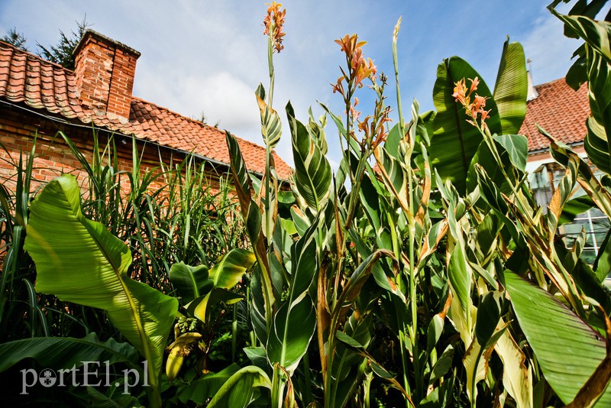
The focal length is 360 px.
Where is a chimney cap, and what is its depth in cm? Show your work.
Location: (105, 40)
Endpoints: (81, 39), (139, 52)
Apparent size = sqrt((139 - 81)^2 + (52 - 39)^2) = 59 px
True size: about 79.6 cm
Depth = focal length * true size / apparent size = 360 * 79.6 / 59 = 485.7 cm
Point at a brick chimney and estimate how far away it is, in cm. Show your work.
Location: (105, 74)
Endpoints: (92, 30), (118, 118)
Apparent size = sqrt((118 - 92)^2 + (118 - 30)^2) = 92 px
True size: about 123.7 cm
Depth = focal length * true size / apparent size = 360 * 123.7 / 92 = 484.0 cm
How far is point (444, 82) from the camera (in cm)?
191.3
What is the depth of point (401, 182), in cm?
151.0
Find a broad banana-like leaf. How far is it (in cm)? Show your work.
Location: (95, 271)
Endpoints: (34, 201), (163, 357)
Apparent size = sqrt((163 - 34)^2 + (357 - 201)^2) = 202 px
True size: about 74.4 cm
Depth = focal length * true size / apparent size = 360 * 74.4 / 202 = 132.6 cm
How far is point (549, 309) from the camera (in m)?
1.229
